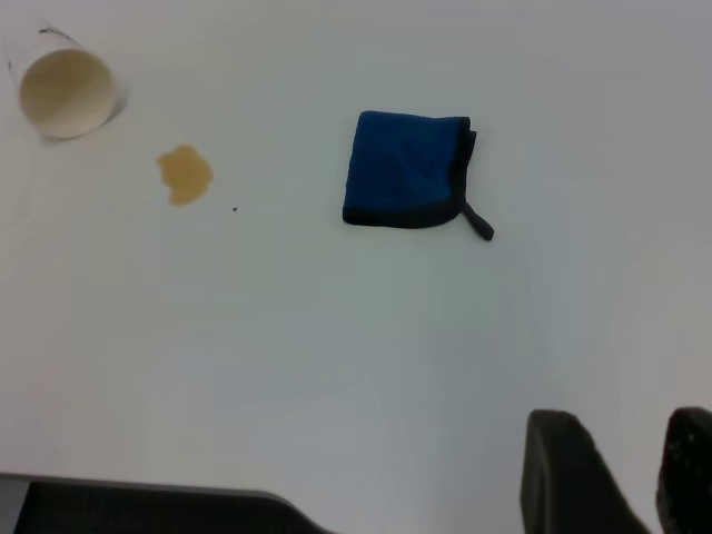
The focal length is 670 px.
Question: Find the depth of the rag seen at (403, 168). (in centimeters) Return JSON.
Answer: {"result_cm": 59.6}

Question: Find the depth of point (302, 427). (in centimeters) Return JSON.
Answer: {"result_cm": 48.6}

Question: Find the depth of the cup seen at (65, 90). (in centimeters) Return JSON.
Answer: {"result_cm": 62.9}

